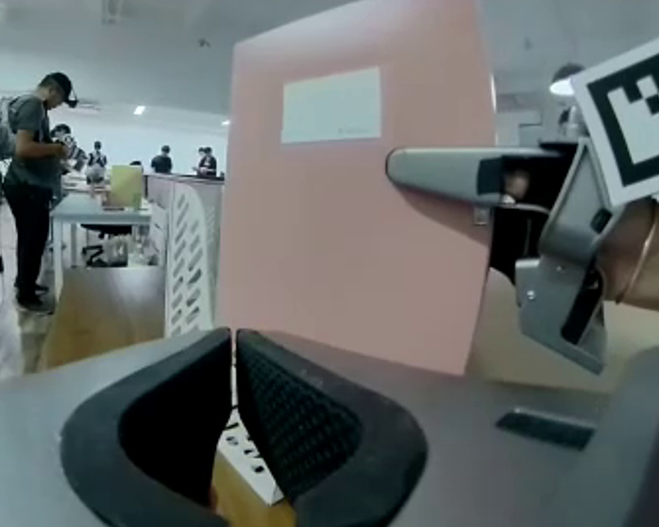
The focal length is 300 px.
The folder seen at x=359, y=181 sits 22.1 cm from the camera.
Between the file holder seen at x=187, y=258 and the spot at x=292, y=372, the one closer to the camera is the spot at x=292, y=372.
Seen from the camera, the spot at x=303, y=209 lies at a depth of 24.7 cm.
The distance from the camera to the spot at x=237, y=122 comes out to 26.3 cm.
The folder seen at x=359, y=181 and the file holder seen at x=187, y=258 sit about 23.1 cm from each other.
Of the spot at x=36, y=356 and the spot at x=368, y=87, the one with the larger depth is the spot at x=36, y=356.
